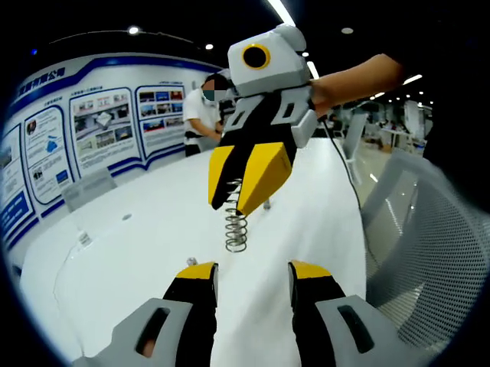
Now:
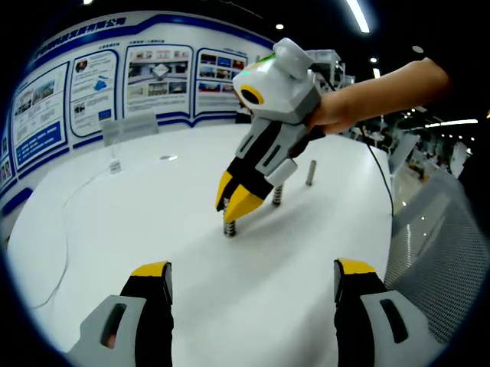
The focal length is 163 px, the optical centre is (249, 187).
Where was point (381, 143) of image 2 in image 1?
[332, 129]
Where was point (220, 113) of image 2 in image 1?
[170, 149]
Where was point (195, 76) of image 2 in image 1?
[138, 117]
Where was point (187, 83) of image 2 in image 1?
[131, 127]
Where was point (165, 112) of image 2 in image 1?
[117, 161]
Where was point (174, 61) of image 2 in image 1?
[115, 106]
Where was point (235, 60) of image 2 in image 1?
[172, 91]
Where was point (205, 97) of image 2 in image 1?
[151, 136]
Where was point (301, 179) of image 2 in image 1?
hidden
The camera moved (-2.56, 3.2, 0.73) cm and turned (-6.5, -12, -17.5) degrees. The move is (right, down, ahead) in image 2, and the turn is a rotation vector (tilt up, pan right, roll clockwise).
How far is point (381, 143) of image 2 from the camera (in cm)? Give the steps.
Same point in image 1: (332, 129)
Lens distortion: too large to triangulate
Depth ≈ 349.4 cm
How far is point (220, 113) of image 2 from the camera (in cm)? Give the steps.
Same point in image 1: (170, 149)
Lens distortion: too large to triangulate
Depth ≈ 236.1 cm
